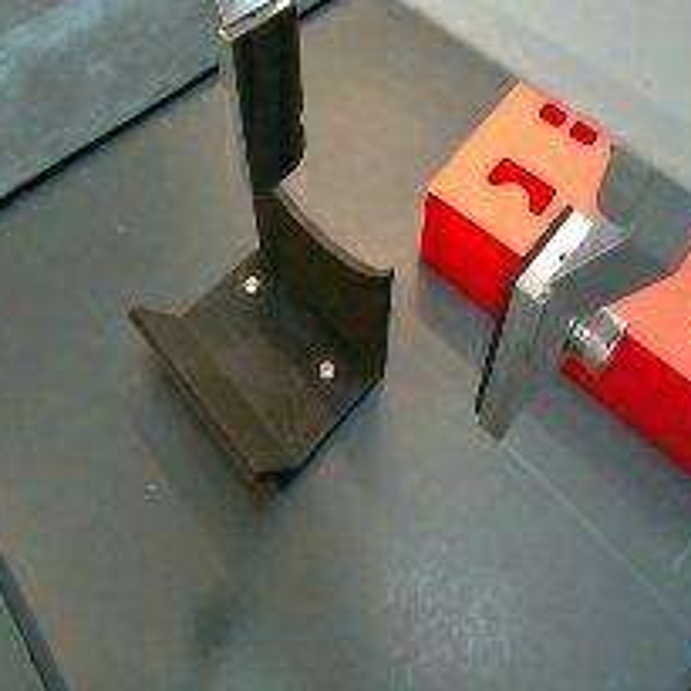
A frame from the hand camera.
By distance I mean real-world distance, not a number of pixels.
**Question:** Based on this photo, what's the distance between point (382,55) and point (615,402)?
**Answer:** 32.7 cm

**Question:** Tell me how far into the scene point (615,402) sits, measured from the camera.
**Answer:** 32.8 cm

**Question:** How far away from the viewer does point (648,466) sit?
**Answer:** 31.4 cm

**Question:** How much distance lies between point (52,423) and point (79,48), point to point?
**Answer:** 25.0 cm

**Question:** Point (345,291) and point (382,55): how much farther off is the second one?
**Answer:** 18.9 cm

